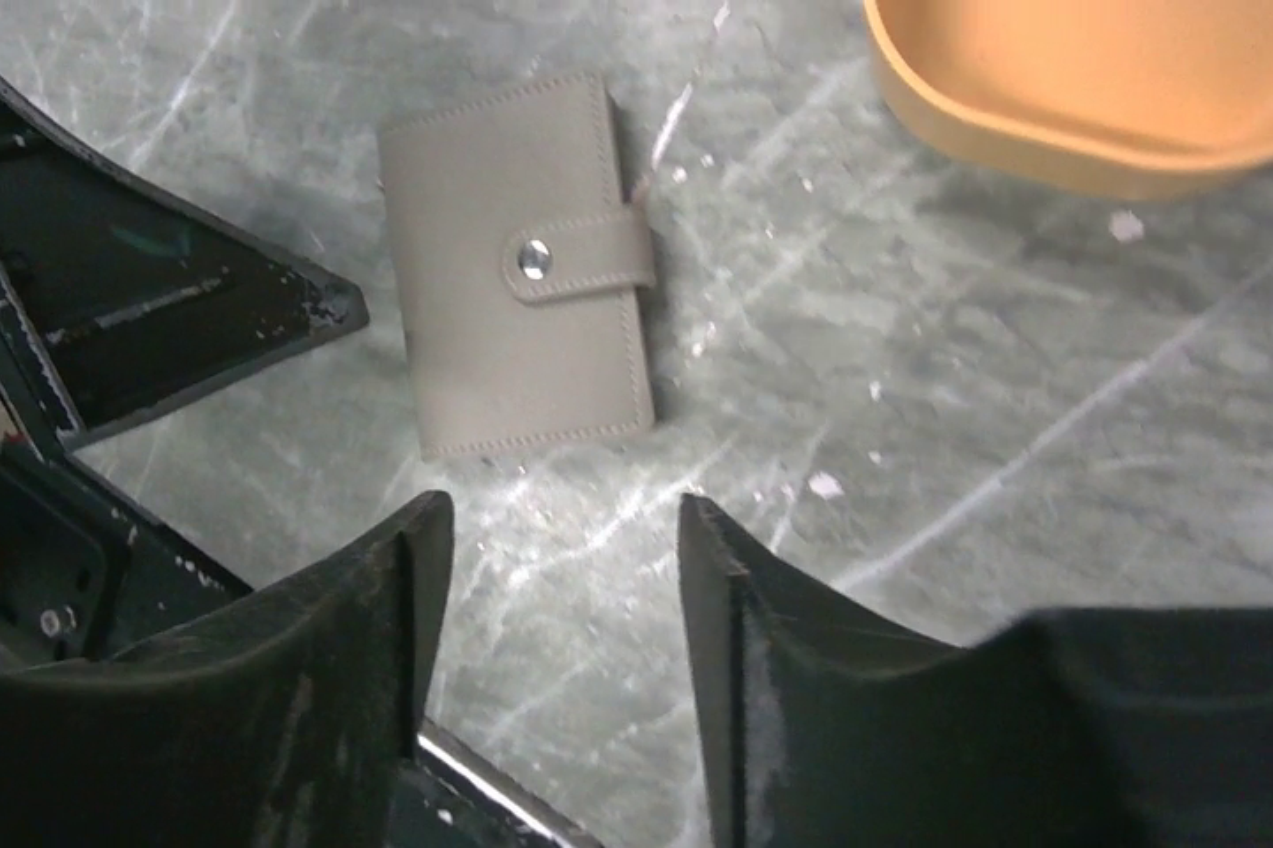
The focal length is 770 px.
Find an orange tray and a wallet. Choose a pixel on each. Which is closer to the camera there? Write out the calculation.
Orange tray: pixel (1123, 98), depth ≈ 17.8 cm
Wallet: pixel (520, 239), depth ≈ 21.7 cm
Depths: 17.8 < 21.7
Closer: orange tray
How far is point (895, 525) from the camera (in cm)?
20.5
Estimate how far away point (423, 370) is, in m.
0.234
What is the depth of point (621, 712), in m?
0.235
